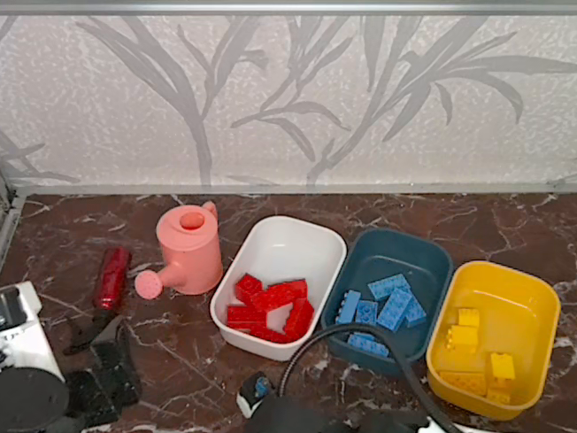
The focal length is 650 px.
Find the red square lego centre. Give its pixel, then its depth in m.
(248, 289), 1.040 m
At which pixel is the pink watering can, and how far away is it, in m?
(188, 234), 1.012 m
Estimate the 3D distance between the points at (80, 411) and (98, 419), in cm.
2.0
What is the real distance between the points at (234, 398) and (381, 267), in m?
0.34
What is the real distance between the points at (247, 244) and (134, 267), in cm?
20.7
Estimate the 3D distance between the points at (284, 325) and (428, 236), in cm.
32.7
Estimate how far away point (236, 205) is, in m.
1.21
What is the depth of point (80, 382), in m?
0.54
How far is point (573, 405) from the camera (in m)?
0.96
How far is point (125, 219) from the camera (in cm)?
119.2
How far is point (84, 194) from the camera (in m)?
1.24
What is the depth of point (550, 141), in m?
1.20
